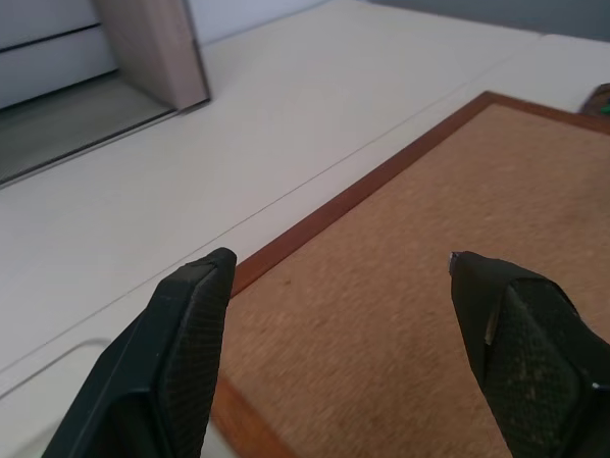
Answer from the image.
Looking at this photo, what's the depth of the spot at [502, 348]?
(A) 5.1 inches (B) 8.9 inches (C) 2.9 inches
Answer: (C) 2.9 inches
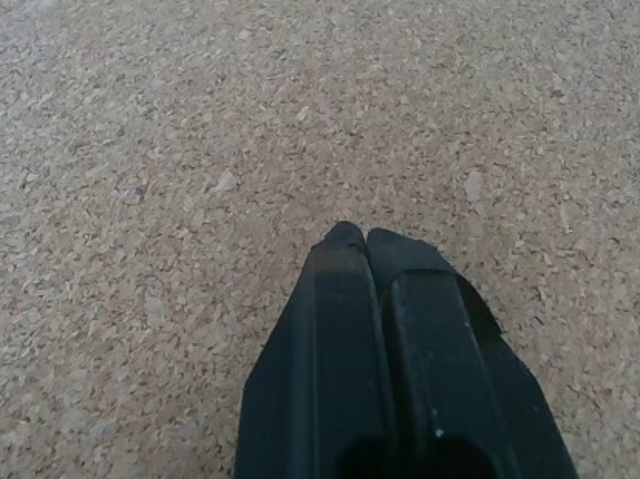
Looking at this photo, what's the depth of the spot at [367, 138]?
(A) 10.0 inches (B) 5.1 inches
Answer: (B) 5.1 inches
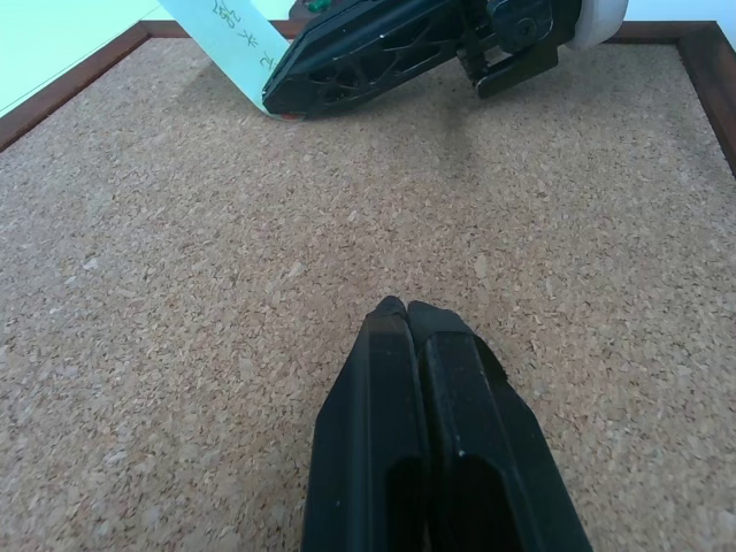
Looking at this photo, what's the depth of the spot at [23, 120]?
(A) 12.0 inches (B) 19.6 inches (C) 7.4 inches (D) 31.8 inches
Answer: (C) 7.4 inches
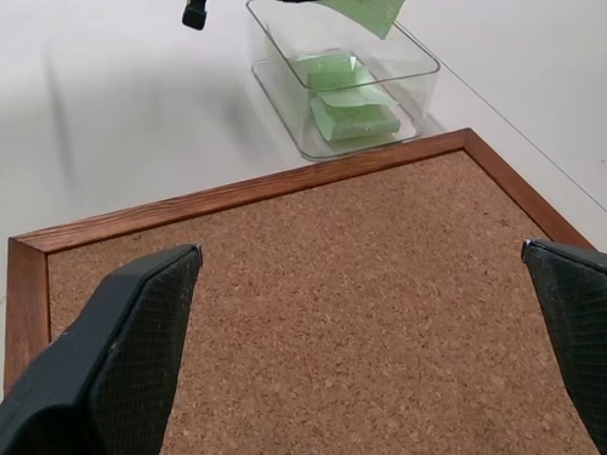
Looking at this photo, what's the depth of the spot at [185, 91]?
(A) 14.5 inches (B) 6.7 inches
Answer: (A) 14.5 inches
